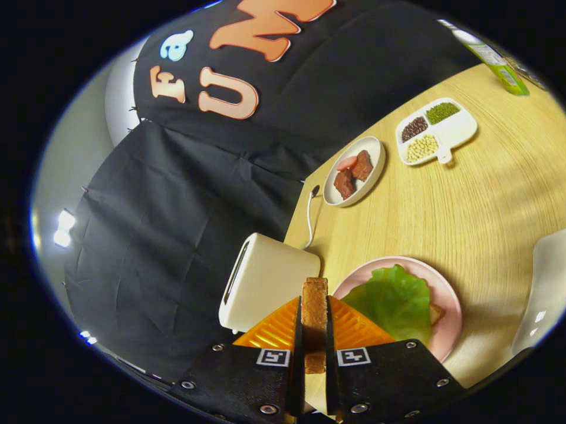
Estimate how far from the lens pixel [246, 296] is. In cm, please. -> 28.6 cm
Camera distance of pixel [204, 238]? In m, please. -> 0.948 m
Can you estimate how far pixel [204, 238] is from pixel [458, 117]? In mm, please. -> 1080 mm
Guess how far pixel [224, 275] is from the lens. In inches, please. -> 35.9 in
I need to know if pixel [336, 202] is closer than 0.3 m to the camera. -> no
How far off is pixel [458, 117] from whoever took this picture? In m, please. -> 0.167 m
